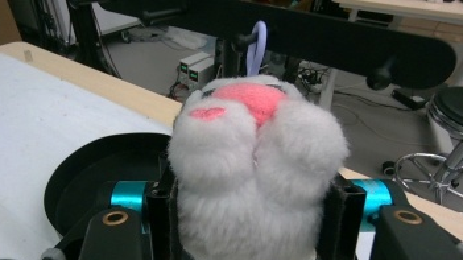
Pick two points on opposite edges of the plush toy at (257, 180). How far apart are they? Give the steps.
Actual span ≈ 4.6 cm
Edge pixels: (169, 153), (321, 201)
Apparent span = √((321 - 169)² + (201 - 153)²) = 159 px
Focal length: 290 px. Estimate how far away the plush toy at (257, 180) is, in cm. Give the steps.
Depth = focal length · actual span / apparent span = 290 · 4.6 / 159 = 8.4 cm
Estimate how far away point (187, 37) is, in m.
2.574
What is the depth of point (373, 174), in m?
1.329
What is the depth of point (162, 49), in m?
2.333
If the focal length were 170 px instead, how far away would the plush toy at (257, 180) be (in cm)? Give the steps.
Depth = focal length · actual span / apparent span = 170 · 4.6 / 159 = 4.9 cm
